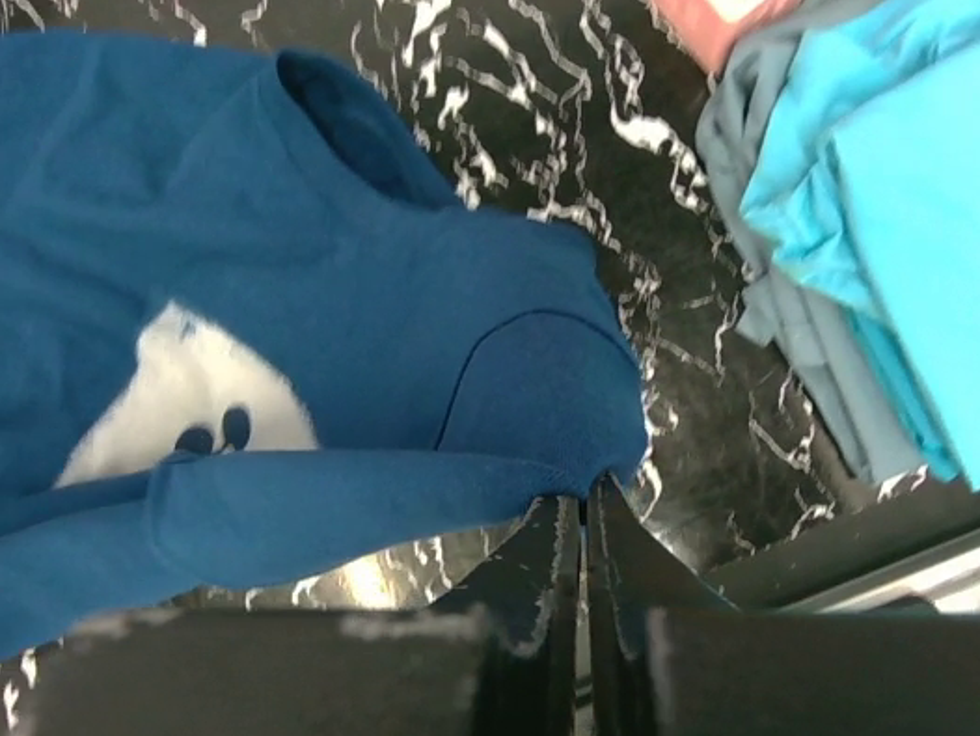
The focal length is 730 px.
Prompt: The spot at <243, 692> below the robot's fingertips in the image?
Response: Yes.

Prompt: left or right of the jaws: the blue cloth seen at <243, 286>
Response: Left.

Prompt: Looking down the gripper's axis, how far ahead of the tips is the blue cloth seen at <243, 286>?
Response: Around 8.0 in.

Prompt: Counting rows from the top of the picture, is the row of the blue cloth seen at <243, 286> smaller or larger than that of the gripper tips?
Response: Smaller.

